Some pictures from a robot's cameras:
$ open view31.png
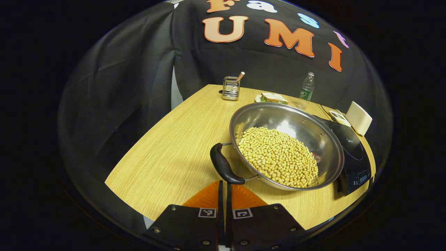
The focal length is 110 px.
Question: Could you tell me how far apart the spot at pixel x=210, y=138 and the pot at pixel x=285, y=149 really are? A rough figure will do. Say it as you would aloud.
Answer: one hundred eighty-seven millimetres

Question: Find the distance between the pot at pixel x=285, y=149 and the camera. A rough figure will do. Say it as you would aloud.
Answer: two hundred twenty-eight millimetres

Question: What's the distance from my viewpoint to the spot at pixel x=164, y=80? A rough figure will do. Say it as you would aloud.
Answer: six hundred six millimetres

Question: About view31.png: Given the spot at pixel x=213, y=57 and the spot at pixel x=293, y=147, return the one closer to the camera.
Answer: the spot at pixel x=293, y=147

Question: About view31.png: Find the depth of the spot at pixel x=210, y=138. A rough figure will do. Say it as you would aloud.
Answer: two hundred seventy-two millimetres

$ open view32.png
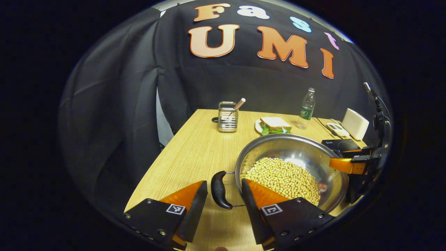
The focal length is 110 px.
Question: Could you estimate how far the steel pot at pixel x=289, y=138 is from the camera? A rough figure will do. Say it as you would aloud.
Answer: two hundred fifty-two millimetres

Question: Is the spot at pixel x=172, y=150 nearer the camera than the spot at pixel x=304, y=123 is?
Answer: yep

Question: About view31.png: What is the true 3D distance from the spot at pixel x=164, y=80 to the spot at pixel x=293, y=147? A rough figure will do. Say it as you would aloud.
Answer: seven hundred ninety-two millimetres

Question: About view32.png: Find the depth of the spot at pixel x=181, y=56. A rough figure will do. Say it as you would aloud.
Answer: five hundred forty-five millimetres

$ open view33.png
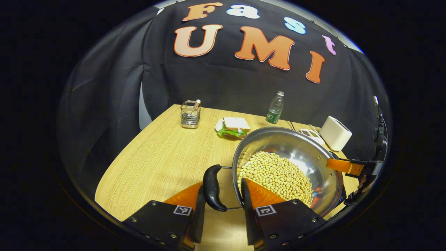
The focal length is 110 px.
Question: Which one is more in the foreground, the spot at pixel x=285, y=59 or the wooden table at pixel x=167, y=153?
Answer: the wooden table at pixel x=167, y=153

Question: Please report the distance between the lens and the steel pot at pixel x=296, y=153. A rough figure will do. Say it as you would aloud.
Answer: two hundred fifty-one millimetres

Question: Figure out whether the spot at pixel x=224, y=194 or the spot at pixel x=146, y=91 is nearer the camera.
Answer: the spot at pixel x=224, y=194

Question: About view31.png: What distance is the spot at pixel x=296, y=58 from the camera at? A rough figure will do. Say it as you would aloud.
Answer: four hundred eighty-eight millimetres

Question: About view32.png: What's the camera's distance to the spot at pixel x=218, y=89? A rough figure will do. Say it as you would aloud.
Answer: six hundred seventy-three millimetres

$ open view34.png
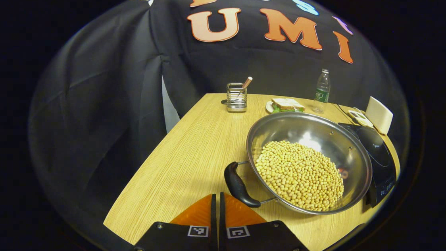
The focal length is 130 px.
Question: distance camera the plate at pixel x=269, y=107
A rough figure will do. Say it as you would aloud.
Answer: four hundred ninety millimetres

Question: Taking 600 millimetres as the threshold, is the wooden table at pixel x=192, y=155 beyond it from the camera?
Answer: nope

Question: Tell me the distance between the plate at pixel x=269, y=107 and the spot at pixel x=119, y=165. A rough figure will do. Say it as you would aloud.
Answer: seven hundred thirty-nine millimetres

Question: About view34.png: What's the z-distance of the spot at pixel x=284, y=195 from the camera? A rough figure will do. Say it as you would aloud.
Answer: one hundred sixty millimetres

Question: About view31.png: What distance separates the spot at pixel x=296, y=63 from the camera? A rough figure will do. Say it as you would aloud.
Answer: five hundred twelve millimetres

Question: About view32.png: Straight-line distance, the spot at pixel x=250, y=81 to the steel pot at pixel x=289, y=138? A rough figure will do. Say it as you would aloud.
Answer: five hundred eight millimetres

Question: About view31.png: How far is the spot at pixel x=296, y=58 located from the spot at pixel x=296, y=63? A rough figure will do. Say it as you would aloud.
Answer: forty-two millimetres

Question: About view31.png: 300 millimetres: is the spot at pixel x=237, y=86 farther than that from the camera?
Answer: yep

